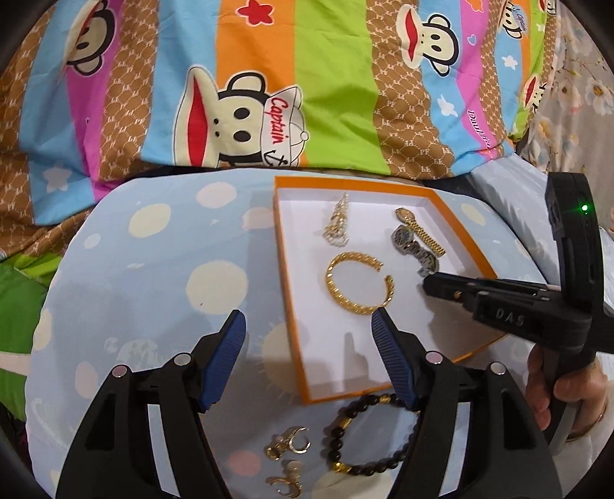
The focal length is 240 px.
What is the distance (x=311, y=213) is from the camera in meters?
0.244

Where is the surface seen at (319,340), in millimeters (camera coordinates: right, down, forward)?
(9, 63, 155)

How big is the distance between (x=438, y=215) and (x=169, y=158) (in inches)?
15.29

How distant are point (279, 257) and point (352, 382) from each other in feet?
0.381

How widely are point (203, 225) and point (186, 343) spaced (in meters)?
0.117

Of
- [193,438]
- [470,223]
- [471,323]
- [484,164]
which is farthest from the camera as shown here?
[484,164]

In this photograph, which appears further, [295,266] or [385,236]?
[385,236]

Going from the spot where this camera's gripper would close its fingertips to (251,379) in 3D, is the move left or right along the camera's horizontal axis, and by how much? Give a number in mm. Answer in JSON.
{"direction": "left", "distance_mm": 35}

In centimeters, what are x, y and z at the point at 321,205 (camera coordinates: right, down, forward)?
(1.6, -4.7, 25.4)

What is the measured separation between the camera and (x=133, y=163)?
0.281 metres

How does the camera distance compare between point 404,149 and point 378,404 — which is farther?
point 404,149

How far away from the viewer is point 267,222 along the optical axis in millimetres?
228

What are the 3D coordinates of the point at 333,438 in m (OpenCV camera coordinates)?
(0.016, 0.115, 0.110)

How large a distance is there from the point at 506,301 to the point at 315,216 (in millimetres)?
191

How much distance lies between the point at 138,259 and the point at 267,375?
152 millimetres

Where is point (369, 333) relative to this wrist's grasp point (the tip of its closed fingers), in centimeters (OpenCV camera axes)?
(4.6, 2.7, 3.3)

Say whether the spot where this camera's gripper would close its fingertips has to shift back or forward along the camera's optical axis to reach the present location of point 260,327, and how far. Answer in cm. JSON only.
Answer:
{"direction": "forward", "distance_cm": 2.6}

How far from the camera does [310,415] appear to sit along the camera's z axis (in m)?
0.120

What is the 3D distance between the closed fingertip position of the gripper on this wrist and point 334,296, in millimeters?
52

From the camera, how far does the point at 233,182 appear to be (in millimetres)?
266

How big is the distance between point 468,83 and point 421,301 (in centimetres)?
62.4

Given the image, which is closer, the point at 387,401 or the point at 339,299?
the point at 387,401

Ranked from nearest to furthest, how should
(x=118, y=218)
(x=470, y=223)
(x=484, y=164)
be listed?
1. (x=118, y=218)
2. (x=470, y=223)
3. (x=484, y=164)

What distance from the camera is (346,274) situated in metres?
0.198

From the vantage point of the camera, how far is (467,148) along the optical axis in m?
0.377

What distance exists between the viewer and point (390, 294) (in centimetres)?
18.5

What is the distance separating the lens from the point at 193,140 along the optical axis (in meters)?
0.299
